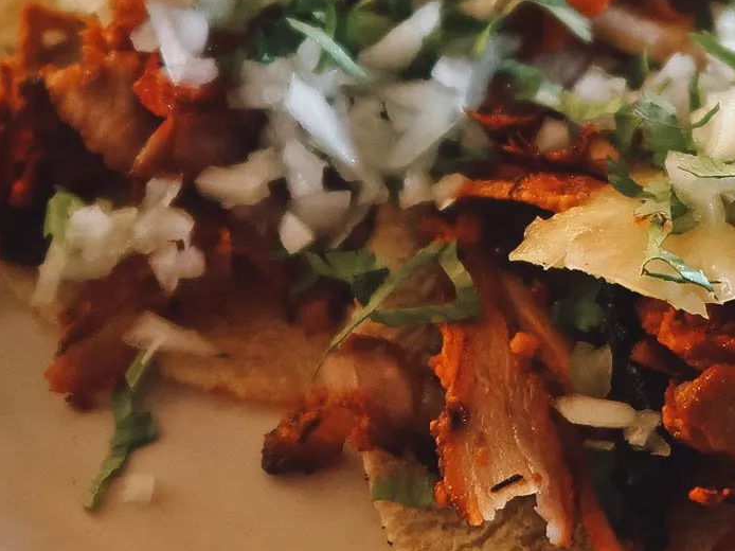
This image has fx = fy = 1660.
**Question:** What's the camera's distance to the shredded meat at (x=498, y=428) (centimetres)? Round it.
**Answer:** 23 centimetres

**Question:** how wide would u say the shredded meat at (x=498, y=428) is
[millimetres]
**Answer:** 17 millimetres

